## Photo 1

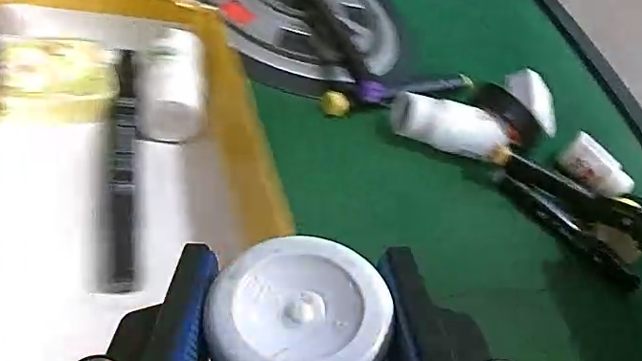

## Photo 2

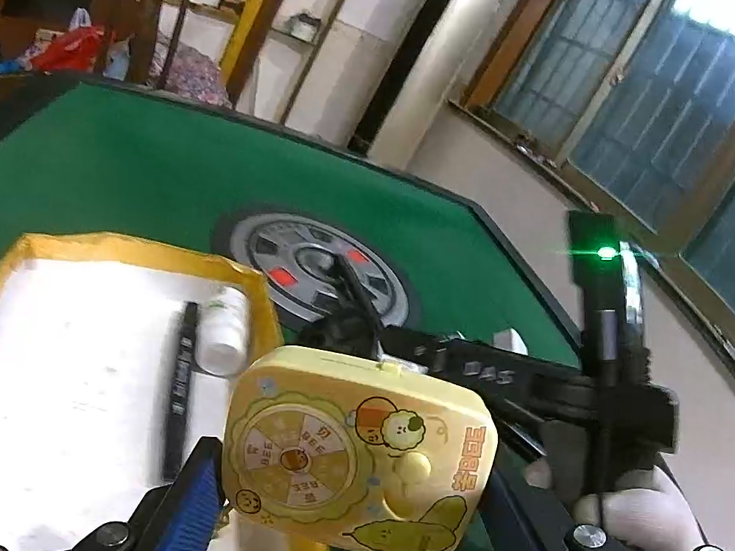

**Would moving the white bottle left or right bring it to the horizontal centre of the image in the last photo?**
right

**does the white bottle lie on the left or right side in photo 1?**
left

